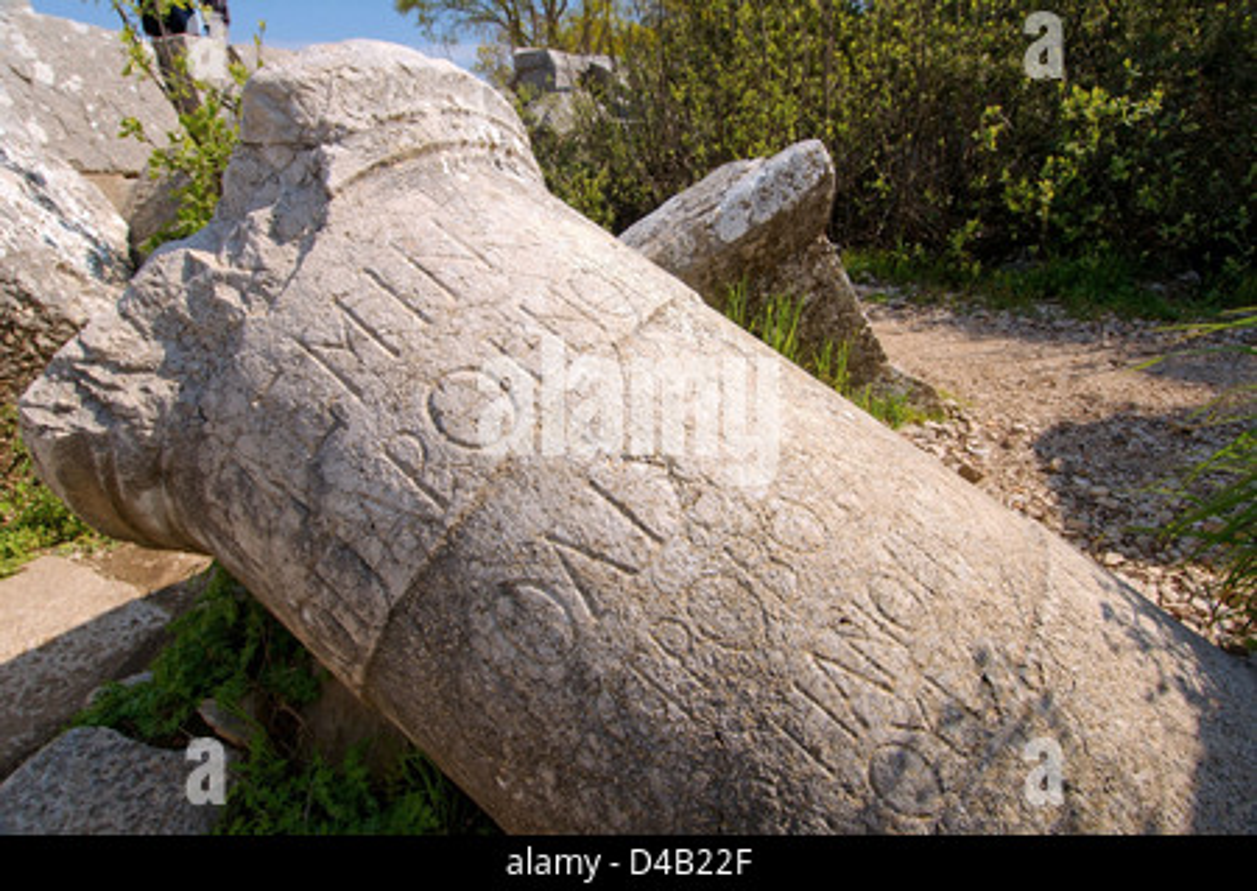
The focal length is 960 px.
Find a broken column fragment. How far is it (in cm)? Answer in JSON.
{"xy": [601, 529], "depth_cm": 89.9}
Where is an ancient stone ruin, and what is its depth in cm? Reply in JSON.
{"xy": [772, 252], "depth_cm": 187.7}
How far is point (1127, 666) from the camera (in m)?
0.947
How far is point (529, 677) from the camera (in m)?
0.883
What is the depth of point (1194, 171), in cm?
262.5
